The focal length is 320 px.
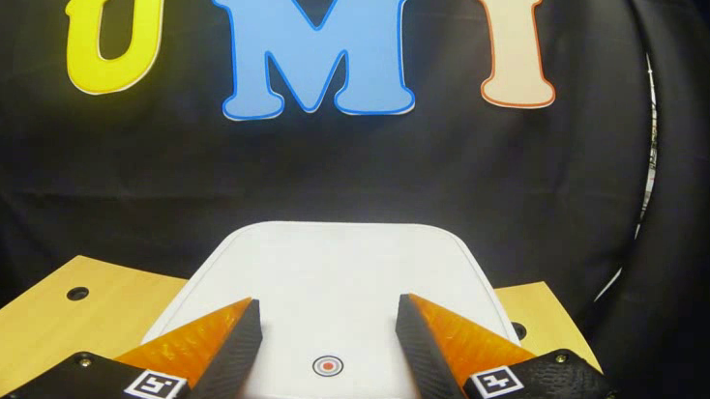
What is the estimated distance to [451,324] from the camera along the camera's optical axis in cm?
12.4

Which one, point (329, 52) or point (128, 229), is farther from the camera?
point (128, 229)

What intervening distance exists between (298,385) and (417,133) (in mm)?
485

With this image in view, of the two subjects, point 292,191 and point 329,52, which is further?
point 292,191

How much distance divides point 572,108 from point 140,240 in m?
0.978

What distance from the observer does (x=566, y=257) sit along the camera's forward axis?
0.615 metres

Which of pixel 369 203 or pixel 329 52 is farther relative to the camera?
pixel 369 203

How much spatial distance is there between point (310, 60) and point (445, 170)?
322mm

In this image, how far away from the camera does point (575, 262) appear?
61.1 centimetres

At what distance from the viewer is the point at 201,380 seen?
0.074 meters

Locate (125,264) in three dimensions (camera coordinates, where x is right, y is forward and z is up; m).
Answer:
(-0.530, 0.566, -0.185)

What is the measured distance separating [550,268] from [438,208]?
367 millimetres

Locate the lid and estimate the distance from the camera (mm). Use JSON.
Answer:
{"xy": [338, 276], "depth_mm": 200}

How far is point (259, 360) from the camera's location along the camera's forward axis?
0.398 feet

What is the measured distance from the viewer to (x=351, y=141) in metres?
0.517

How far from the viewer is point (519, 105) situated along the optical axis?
51.2 cm

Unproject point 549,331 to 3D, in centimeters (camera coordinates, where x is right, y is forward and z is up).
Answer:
(35.9, 43.8, -28.1)

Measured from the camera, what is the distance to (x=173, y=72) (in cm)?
43.9
